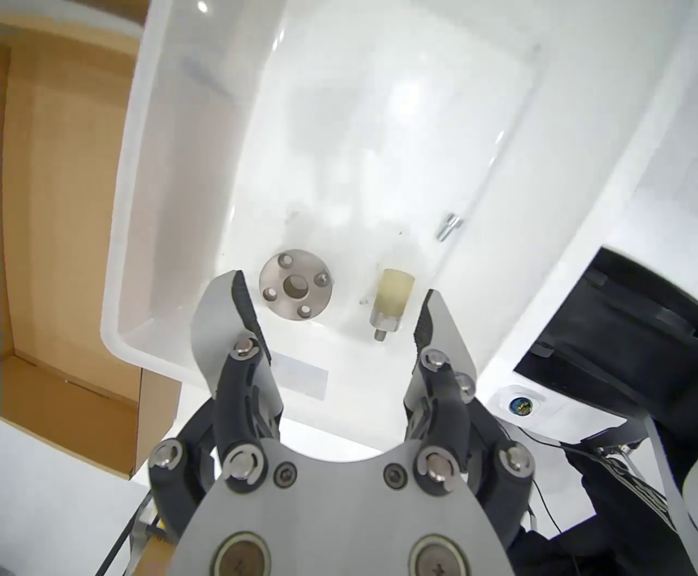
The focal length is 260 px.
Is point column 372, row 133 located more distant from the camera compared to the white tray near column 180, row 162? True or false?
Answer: true
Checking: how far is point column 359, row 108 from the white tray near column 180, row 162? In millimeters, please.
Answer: Estimated: 123 millimeters.
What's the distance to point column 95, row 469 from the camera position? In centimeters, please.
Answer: Maybe 128.6 centimeters.
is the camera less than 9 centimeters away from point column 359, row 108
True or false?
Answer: false
